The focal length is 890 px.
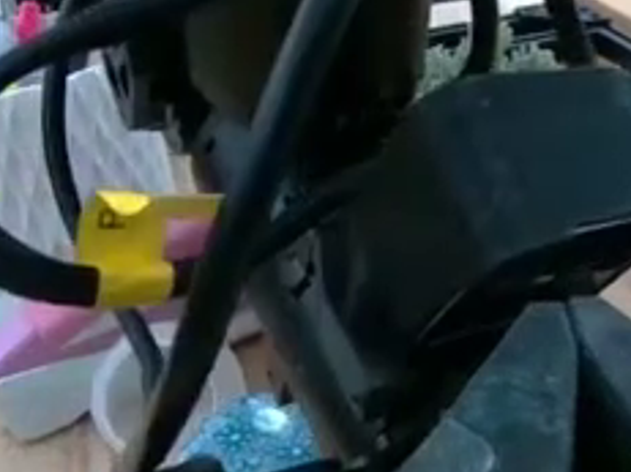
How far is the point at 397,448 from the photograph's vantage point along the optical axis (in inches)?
6.82

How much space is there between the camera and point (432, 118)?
0.155 m

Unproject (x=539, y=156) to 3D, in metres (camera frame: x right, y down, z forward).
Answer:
(0.038, -0.014, 0.148)

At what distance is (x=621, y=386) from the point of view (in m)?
0.078

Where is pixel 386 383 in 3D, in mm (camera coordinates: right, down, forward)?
(14, 28, 172)

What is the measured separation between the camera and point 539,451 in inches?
2.65

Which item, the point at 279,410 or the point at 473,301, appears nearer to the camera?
the point at 473,301

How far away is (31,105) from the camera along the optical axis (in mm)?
405

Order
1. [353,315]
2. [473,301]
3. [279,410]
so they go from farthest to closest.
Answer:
[279,410]
[353,315]
[473,301]

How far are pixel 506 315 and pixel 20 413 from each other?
27.3 centimetres

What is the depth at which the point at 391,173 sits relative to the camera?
0.534 ft

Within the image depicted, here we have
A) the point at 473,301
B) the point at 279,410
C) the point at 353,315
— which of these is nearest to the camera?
the point at 473,301

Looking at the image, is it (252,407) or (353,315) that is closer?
(353,315)

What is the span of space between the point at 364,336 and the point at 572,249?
0.047 meters

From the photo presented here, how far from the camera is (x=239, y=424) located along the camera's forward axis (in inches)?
12.27

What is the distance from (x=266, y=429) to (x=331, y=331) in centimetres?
13.1

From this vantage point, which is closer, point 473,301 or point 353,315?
point 473,301

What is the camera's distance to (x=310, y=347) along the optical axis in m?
0.192

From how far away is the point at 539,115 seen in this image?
152 mm

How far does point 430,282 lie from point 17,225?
31.8 cm

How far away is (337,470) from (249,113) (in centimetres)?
8.0

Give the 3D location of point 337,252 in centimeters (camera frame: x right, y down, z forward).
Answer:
(0.5, 0.3, 17.9)

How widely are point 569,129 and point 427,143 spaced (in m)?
0.025
